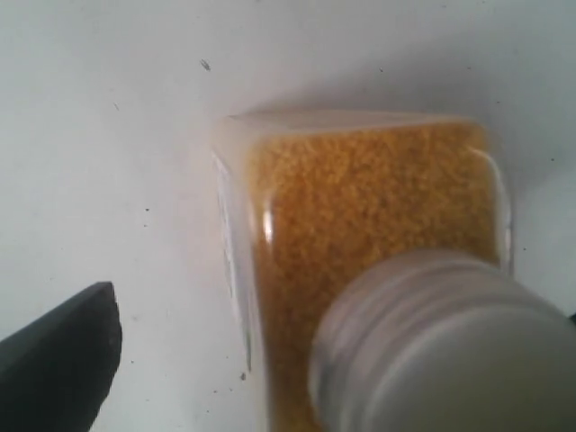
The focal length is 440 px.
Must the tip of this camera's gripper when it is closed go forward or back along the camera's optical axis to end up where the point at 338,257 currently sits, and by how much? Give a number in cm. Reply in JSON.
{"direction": "back", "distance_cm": 3.1}

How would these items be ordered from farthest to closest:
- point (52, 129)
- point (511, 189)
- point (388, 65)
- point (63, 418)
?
point (511, 189), point (388, 65), point (52, 129), point (63, 418)

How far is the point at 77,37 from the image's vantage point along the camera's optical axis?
189 millimetres

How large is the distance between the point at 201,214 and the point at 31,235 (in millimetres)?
73

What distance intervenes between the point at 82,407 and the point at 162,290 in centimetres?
11.3

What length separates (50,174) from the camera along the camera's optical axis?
194 mm

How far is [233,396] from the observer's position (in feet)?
0.74

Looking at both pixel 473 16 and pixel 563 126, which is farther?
pixel 563 126

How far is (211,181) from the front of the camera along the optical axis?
0.21 m

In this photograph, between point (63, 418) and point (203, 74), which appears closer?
point (63, 418)

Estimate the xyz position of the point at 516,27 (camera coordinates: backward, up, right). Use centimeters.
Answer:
(-23.0, 8.6, 11.8)

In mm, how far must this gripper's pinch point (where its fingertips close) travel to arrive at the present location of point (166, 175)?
110

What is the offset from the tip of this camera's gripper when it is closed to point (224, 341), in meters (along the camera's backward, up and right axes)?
(-0.101, -0.040, -0.032)

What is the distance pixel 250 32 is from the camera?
0.20 m

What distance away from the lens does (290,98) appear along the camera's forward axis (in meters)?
0.21

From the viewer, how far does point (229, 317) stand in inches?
8.64

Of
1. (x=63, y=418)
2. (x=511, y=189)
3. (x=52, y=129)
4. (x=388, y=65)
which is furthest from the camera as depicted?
(x=511, y=189)

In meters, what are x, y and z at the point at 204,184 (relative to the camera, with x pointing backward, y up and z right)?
(-0.209, 0.005, -0.038)

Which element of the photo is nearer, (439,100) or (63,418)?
(63,418)

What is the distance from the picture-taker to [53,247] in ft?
0.65

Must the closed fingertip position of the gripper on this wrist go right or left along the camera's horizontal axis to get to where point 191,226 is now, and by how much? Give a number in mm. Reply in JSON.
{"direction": "left", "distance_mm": 47}

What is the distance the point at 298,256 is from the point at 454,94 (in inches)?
6.92

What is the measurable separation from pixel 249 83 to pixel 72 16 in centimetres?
7.8

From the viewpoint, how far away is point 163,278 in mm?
211

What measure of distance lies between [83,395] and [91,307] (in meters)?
0.02

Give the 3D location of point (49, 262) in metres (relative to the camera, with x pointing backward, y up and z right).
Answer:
(-0.199, -0.030, -0.105)

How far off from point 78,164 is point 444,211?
16.3 cm
